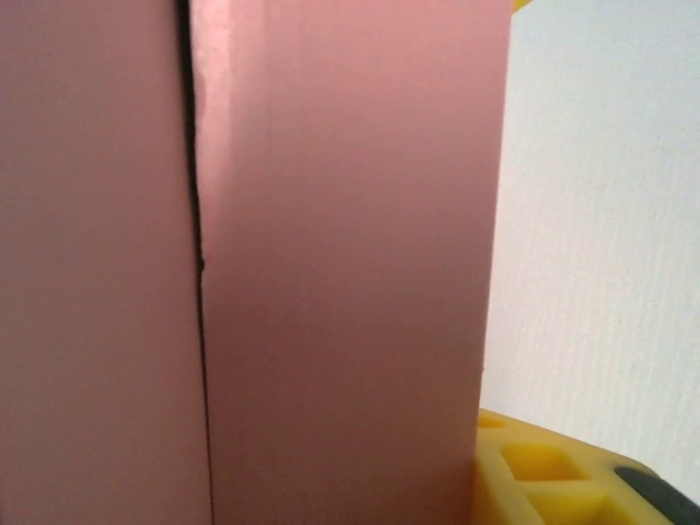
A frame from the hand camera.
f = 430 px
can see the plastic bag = NO.
the spot at (x=661, y=144) observed depth = 17.3 cm.
pink card visible = YES.
